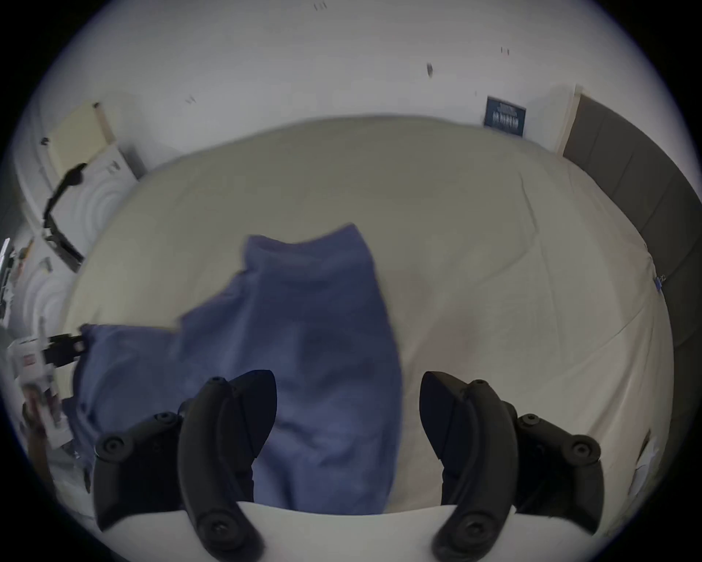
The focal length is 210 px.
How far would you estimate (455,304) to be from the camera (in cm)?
15.8

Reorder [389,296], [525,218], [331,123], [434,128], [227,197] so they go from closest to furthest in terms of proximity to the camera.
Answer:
[389,296] < [525,218] < [227,197] < [434,128] < [331,123]

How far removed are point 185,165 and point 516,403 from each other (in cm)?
100.8

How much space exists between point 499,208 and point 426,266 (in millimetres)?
149

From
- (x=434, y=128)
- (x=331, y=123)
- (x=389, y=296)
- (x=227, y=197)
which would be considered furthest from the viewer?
(x=331, y=123)

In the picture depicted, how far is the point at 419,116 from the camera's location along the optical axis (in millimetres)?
446

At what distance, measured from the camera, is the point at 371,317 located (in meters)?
0.163

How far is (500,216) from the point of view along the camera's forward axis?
0.668ft

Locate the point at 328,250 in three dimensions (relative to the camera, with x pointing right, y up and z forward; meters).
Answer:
(-0.022, 0.031, 0.201)

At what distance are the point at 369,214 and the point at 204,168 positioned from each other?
0.540 metres

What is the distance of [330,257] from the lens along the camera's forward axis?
196 millimetres

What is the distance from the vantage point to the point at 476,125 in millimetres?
411

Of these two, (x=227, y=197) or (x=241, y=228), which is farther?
(x=227, y=197)

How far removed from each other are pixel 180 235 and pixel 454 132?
602 millimetres

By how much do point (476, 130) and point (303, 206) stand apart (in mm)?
506

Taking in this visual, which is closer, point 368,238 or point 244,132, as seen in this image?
point 368,238

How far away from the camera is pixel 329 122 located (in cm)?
46.0

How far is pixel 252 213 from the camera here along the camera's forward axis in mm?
256

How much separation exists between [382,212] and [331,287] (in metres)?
0.108

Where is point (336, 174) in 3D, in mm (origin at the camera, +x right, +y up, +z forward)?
(-22, 159, 282)

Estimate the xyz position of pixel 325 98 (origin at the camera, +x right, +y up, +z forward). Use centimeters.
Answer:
(-9.0, 65.4, 54.9)

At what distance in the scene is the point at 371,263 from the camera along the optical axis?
188 mm

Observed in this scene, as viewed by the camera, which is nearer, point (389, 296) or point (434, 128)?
point (389, 296)
